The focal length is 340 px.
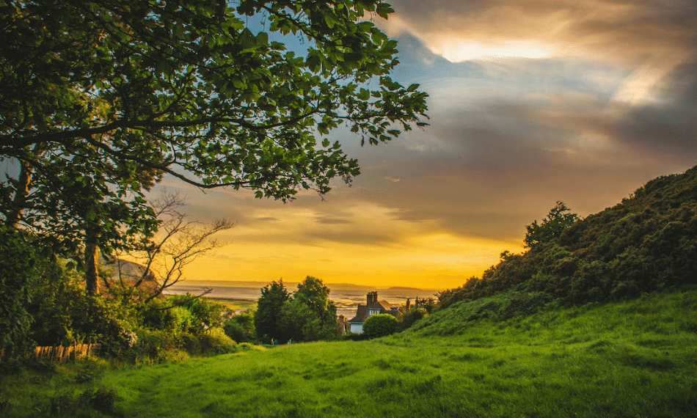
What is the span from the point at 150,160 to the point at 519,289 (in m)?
23.4

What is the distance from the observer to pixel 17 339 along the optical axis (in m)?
12.0

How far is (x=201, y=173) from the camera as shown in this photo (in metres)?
7.09

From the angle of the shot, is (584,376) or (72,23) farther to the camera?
(584,376)

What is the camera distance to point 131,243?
7.16 m

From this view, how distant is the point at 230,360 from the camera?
19.5 meters

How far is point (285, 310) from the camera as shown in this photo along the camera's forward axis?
4888cm

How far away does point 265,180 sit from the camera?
670cm

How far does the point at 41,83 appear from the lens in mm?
5664

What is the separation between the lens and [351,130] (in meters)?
5.69

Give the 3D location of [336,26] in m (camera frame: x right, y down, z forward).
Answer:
(-0.14, -2.08, 3.85)

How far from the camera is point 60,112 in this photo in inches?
258

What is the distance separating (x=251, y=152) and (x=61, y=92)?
3.57 m

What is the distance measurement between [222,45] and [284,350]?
70.1 ft

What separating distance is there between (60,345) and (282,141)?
16.2 metres

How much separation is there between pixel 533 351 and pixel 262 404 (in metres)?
8.86

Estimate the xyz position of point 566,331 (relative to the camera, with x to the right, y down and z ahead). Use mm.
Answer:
(9355, 5253, 14531)

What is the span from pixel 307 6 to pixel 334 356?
14823 millimetres

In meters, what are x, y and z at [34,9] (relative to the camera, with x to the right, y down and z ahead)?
(-4.18, -2.67, 4.51)

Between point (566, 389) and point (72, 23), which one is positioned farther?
point (566, 389)

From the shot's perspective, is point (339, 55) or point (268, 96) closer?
point (339, 55)

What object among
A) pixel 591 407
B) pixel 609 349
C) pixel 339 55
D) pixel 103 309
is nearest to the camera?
pixel 339 55

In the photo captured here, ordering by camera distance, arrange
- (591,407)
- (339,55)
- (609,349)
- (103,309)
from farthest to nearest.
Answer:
(103,309)
(609,349)
(591,407)
(339,55)
